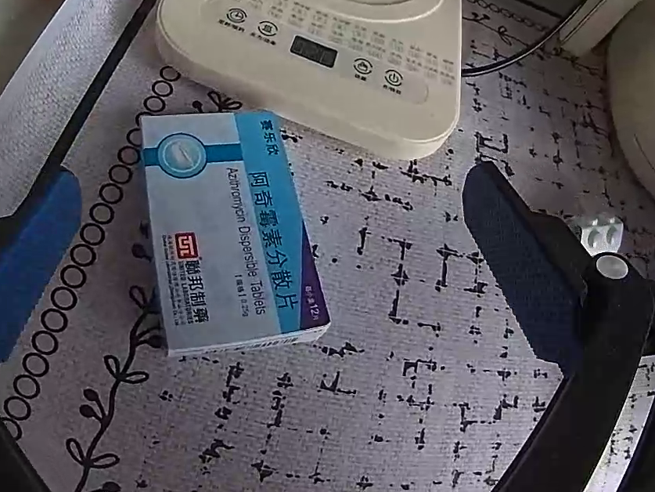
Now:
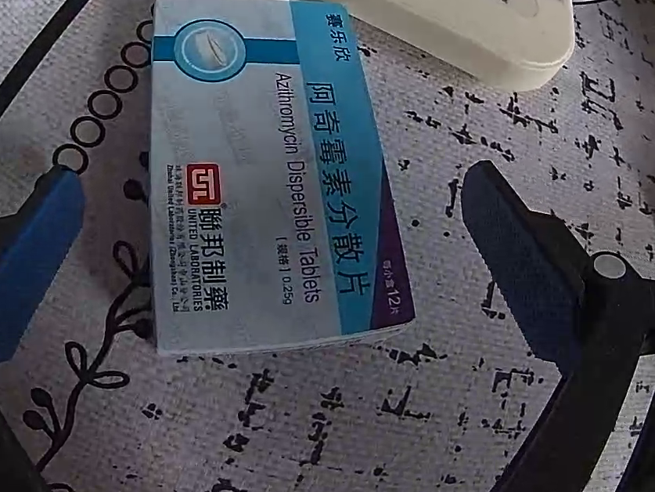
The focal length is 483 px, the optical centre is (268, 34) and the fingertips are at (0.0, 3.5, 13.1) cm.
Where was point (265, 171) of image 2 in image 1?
[224, 234]
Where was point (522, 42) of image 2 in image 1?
[412, 125]
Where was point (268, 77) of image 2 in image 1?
[222, 171]
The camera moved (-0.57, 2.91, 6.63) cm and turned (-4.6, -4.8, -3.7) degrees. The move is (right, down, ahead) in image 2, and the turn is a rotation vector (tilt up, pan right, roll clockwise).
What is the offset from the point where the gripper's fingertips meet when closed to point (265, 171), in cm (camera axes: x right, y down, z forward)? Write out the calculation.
Match in image 1: (224, 234)
Lens distortion: too large to triangulate
Depth by eye ≈ 11.9 cm
Right of the camera = (x - centre x) * depth / focal length = (265 - 268) * 11.9 / 483 = -0.1 cm
Down from the camera = (y - centre y) * depth / focal length = (171 - 34) * 11.9 / 483 = 3.4 cm
Offset = (right, down, depth) - fingertips = (-0.1, 3.4, 11.9) - (0.0, 3.5, 13.1) = (-0.1, -0.1, -1.2) cm
Would the fingertips close on that exact spot? yes
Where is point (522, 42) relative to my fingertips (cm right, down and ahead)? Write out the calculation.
Match in image 1: (412, 125)
Lens distortion: too large to triangulate
Depth by eye ≈ 16.0 cm
Right of the camera ≈ 9.3 cm
Down from the camera ≈ 0.3 cm
Offset = (right, down, depth) - fingertips = (9.3, 0.3, 16.0) - (0.0, 3.5, 13.1) = (9.3, -3.2, 2.9) cm
Would the fingertips close on that exact spot? no
